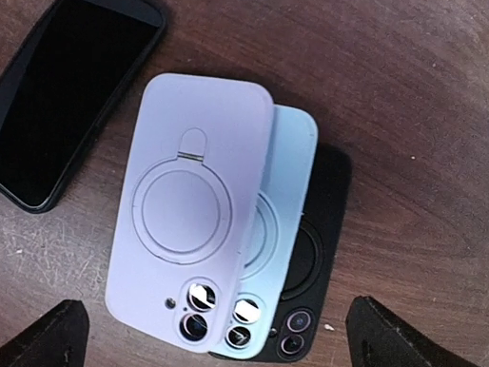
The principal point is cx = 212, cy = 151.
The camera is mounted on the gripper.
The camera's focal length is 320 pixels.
Question: Assuming the axes x forward, y right, z down, what is the location of the black phone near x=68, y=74 in inches relative to the camera?
Answer: (7.1, -3.4, -1.8)

